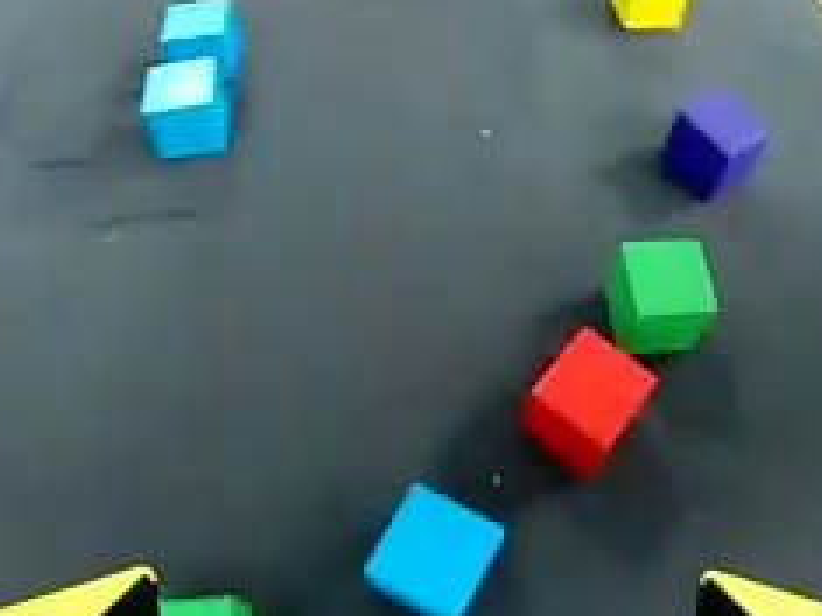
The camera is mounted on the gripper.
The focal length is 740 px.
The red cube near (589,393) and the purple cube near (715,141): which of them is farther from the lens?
the purple cube

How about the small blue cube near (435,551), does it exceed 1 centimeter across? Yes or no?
yes

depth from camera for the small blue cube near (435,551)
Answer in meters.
0.199 meters

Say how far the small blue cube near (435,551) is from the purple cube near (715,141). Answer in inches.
7.5 inches

